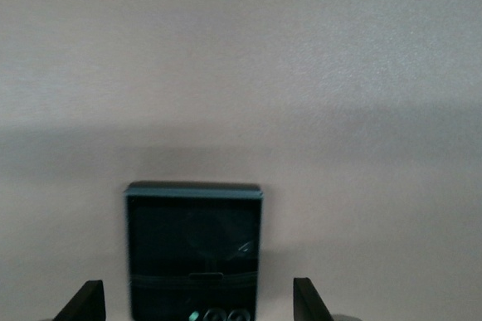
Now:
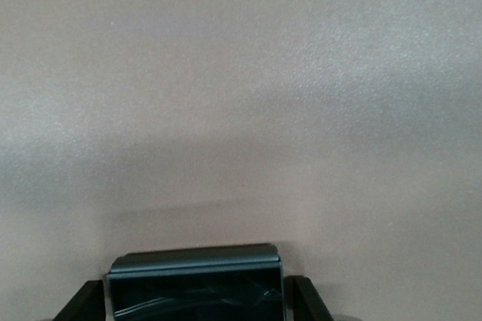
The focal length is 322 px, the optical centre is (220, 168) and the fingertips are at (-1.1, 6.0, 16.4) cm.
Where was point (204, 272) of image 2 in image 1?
[201, 197]
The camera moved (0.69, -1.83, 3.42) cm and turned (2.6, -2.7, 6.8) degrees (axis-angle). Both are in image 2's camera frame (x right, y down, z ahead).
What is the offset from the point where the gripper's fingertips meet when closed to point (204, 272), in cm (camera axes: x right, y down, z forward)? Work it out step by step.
Match in image 1: (201, 197)
Lens distortion: small
Without the rotation = (201, 197) rotated by (-2.6, 2.7, -6.8) degrees = (221, 213)
Parallax in y = 213 - 272 = -59 px
Pixels from centre = 213 - 168 = 45 px
Depth = (focal length × move down - pixels from centre × move ahead) / parallax = (322 × (-1.83) - 45 × 3.42) / (-59) = (-589.26 - 153.9) / (-59) = -743.16 / (-59) = 12.6 cm
Right of the camera = (x - centre x) × depth / focal length = (204 - 220) × 12.6 / 322 = -0.6 cm
Down from the camera = (y - centre y) × depth / focal length = (272 - 168) × 12.6 / 322 = 4.1 cm
From the fingertips = (right, down, depth) - fingertips = (-0.6, 4.1, 12.6) - (-1.1, 6.0, 16.4) = (0.5, -1.9, -3.8) cm
If I closed now, would that point be between the fingertips? no
